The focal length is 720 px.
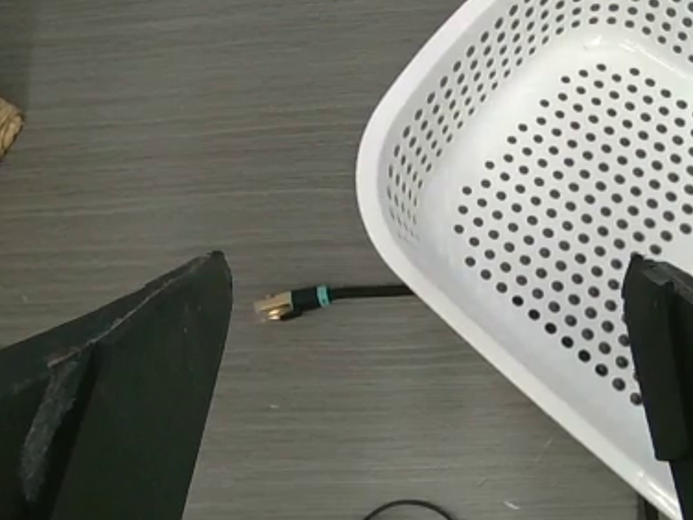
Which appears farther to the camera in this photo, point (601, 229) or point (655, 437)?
point (601, 229)

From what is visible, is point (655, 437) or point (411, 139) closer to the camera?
point (655, 437)

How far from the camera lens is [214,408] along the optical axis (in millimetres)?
439

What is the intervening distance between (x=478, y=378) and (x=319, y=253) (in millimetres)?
121

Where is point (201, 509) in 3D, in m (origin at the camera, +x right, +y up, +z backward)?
(-0.078, -0.138, -0.428)

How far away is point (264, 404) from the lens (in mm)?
433

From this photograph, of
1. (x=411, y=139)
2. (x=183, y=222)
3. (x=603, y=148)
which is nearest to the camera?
(x=411, y=139)

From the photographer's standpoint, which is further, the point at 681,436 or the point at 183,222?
the point at 183,222

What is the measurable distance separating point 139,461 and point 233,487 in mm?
328

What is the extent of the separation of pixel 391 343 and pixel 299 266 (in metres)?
0.07

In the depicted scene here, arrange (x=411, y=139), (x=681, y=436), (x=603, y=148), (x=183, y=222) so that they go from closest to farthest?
1. (x=681, y=436)
2. (x=411, y=139)
3. (x=603, y=148)
4. (x=183, y=222)

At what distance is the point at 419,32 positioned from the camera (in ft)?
1.53

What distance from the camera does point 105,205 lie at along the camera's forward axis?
1.583 feet

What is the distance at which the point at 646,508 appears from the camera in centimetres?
37.7

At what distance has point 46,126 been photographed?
50.5 cm

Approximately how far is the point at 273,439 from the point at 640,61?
1.042ft

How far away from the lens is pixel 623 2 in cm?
40.5

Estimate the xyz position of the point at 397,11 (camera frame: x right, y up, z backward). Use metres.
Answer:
(0.034, 0.167, -0.475)

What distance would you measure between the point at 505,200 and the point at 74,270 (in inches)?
10.69

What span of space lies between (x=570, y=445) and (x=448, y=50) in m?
0.22

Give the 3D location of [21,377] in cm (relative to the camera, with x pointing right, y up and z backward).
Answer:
(-3.7, -1.3, -9.1)

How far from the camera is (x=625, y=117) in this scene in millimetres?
421

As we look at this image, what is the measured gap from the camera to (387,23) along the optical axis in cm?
47.4
